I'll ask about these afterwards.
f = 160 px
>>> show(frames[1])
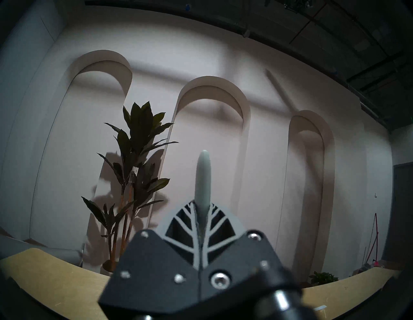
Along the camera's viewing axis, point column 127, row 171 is 1.2 metres out.
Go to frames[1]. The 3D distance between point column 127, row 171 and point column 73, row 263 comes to 0.9 metres.
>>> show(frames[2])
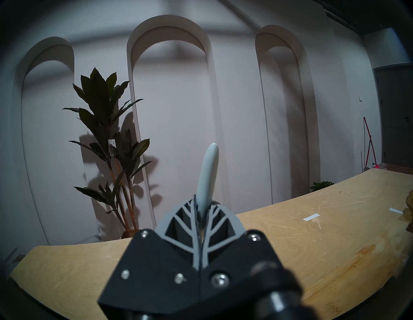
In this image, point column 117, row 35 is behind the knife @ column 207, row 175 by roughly 1.1 metres.
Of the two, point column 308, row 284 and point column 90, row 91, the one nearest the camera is point column 308, row 284.
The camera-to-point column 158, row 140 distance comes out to 1.6 metres.
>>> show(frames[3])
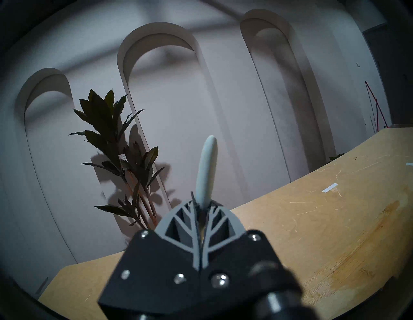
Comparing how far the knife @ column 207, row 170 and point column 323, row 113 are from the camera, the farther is point column 323, row 113.
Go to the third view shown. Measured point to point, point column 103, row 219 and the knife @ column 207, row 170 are 1.8 metres apart.
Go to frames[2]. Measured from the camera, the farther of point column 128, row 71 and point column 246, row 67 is point column 246, row 67.
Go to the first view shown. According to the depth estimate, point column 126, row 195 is 1.3 metres from the camera.
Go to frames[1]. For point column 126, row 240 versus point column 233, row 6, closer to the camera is point column 126, row 240.
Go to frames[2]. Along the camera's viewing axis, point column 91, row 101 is 1.0 metres out.
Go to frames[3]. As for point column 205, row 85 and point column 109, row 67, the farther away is point column 205, row 85.
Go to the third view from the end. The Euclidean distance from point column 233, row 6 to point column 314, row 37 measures 2.1 metres.
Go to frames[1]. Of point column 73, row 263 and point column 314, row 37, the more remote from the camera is point column 314, row 37.
